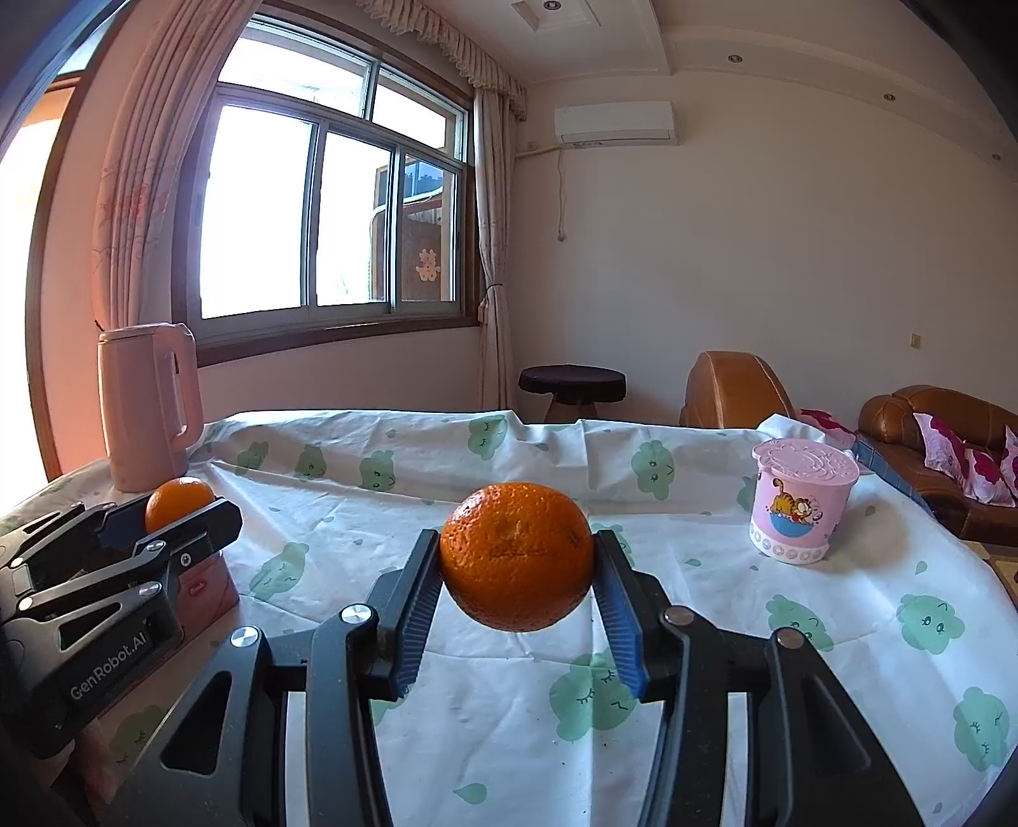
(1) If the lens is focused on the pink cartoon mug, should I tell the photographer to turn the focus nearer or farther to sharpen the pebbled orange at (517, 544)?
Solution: Nearer.
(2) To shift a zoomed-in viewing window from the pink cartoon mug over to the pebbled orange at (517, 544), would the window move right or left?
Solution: Left.
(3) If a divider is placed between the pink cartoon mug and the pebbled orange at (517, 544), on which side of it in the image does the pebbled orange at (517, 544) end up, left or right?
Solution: Left.
